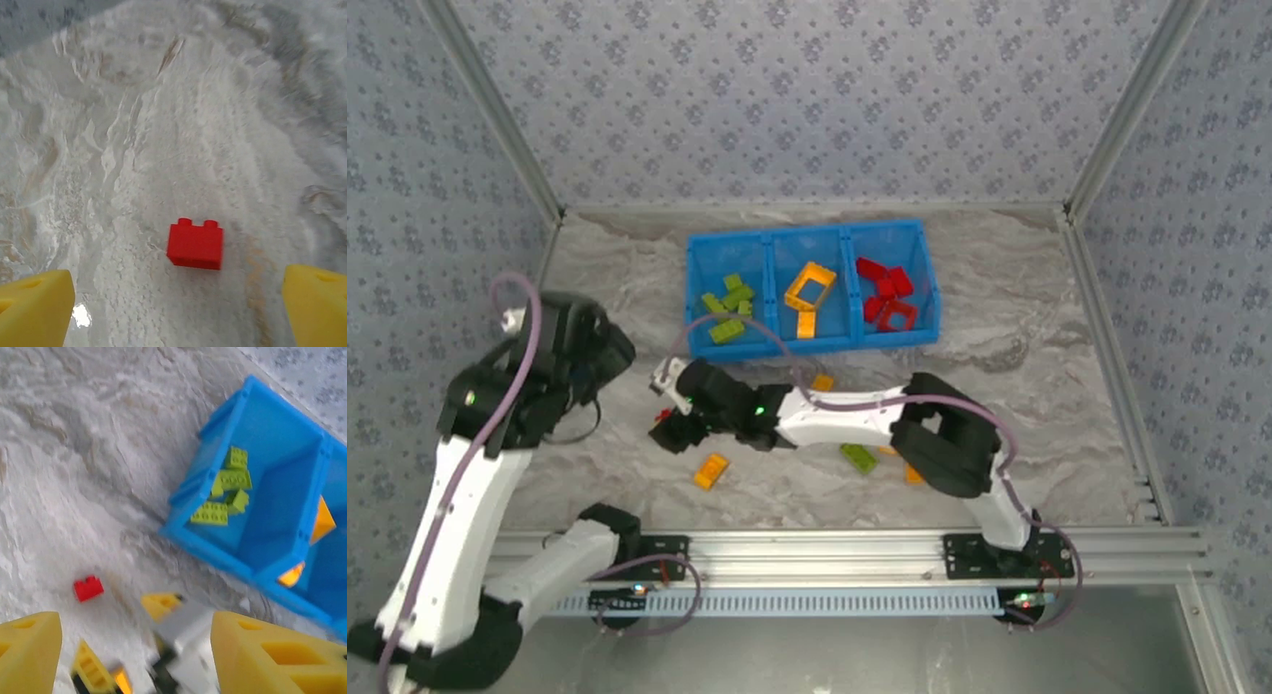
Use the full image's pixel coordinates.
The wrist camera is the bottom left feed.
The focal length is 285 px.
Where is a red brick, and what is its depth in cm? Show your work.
Location: (88, 587)
Opposite edges: (74, 594), (100, 581)
Size in the image = √((100 - 74)² + (594 - 581)²) = 29 px
Real size ≈ 3.4 cm
Distance from the camera = focal length × real size / size in the image = 285 × 3.4 / 29 = 33.4 cm
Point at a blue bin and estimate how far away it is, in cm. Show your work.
Location: (273, 513)
Opposite edges: (253, 586), (337, 440)
Size in the image = √((337 - 253)² + (586 - 440)²) = 168 px
Real size ≈ 24.4 cm
Distance from the camera = focal length × real size / size in the image = 285 × 24.4 / 168 = 41.4 cm
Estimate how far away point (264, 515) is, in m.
0.431
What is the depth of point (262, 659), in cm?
6.1
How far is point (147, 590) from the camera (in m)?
0.394
